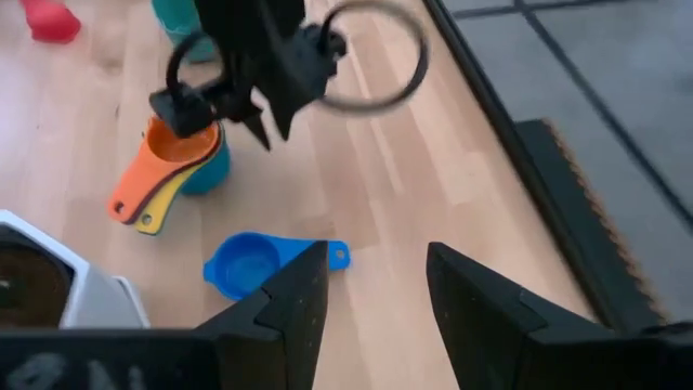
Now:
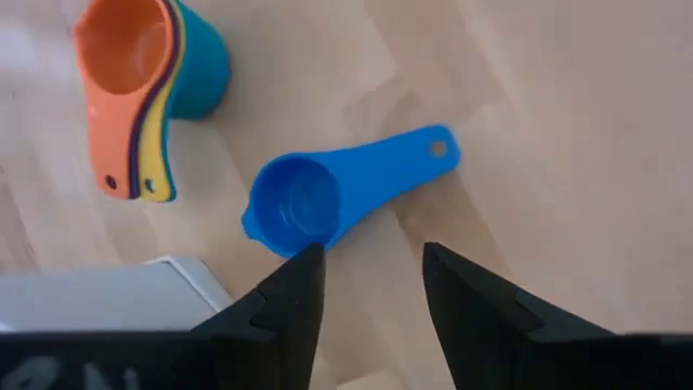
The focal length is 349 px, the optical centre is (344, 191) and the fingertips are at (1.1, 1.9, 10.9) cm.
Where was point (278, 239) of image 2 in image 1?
[226, 286]
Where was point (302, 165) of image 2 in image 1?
[257, 243]
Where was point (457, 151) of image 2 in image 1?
[349, 259]
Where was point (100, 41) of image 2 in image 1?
[166, 128]
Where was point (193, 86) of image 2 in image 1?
[202, 178]
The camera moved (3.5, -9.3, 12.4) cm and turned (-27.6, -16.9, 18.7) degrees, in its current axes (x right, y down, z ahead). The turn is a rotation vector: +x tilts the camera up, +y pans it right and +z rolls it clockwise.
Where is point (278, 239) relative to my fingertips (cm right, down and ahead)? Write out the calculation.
Match in image 1: (226, 286)
Lens distortion: small
With the camera's turn undone = (226, 286) rotated by (27.6, 16.9, -18.7) degrees = (342, 130)
Parallax in y = 130 - 239 = -109 px
Pixels from centre = 130 - 191 = -61 px
Depth = (focal length · move down - pixels from centre · move ahead) / parallax = (349 · (-9.3) - (-61) · 12.4) / (-109) = (-3245.7 - (-756.4)) / (-109) = -2489.3 / (-109) = 22.8 cm
Right of the camera = (x - centre x) · depth / focal length = (278 - 344) · 22.8 / 349 = -4.3 cm
Down from the camera = (y - centre y) · depth / focal length = (239 - 191) · 22.8 / 349 = 3.1 cm
From the fingertips = (right, down, depth) - fingertips = (-4.3, 3.1, 22.8) - (1.1, 1.9, 10.9) = (-5.4, 1.2, 11.9) cm
Between the fingers? no
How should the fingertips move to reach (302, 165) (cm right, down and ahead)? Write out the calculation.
Match in image 1: (257, 243)
Lens distortion: small
With the camera's turn undone = (257, 243) rotated by (27.6, 16.9, -18.7) degrees = (354, 82)
Parallax in y = 82 - 165 = -83 px
Pixels from centre = 82 - 191 = -109 px
Depth = (focal length · move down - pixels from centre · move ahead) / parallax = (349 · (-9.3) - (-109) · 12.4) / (-83) = (-3245.7 - (-1351.6)) / (-83) = -1894.1 / (-83) = 22.8 cm
Right of the camera = (x - centre x) · depth / focal length = (302 - 344) · 22.8 / 349 = -2.7 cm
Down from the camera = (y - centre y) · depth / focal length = (165 - 191) · 22.8 / 349 = -1.7 cm
From the fingertips = (right, down, depth) - fingertips = (-2.7, -1.7, 22.8) - (1.1, 1.9, 10.9) = (-3.8, -3.6, 11.9) cm
Between the fingers? no
